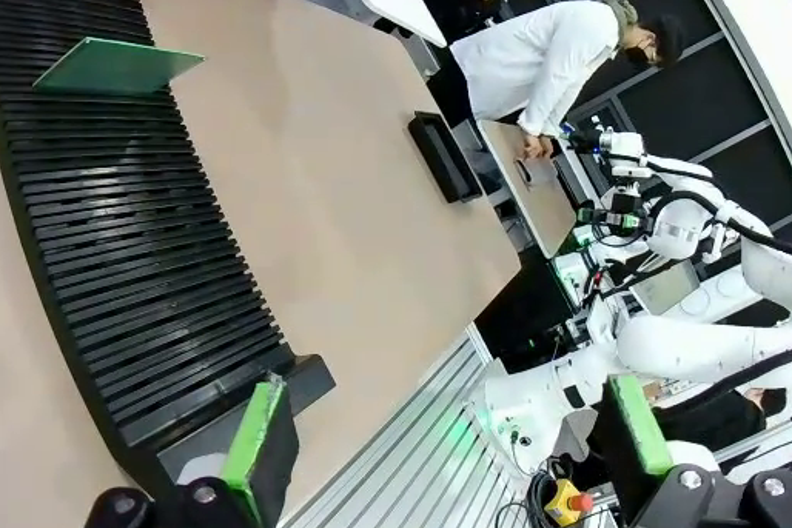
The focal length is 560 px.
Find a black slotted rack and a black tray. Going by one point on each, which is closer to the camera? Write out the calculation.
Black slotted rack: at (168, 336), depth: about 32.6 cm
Black tray: at (432, 136), depth: about 106.2 cm
Compare the depths: 32.6 < 106.2
Closer: black slotted rack
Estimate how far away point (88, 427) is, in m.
0.258
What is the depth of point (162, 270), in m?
0.347
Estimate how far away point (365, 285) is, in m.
0.625
